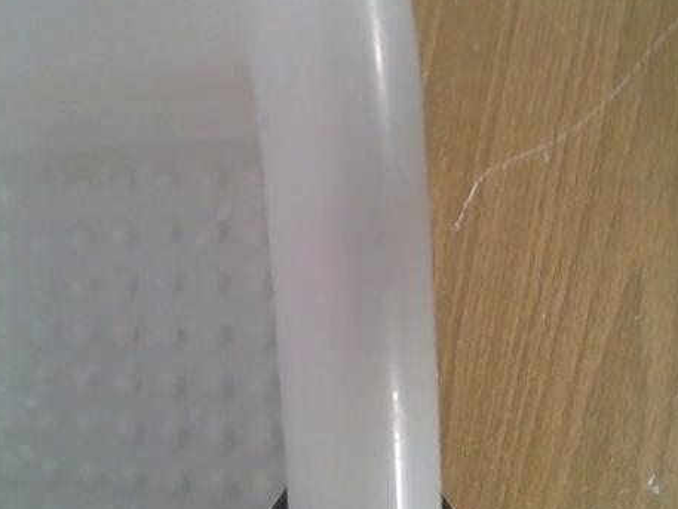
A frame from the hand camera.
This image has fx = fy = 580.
the surface at column 557, row 171 camera distance	20.2 cm
camera depth of the surface at column 561, row 241	19.8 cm
the surface at column 641, row 340 distance to camera	18.8 cm
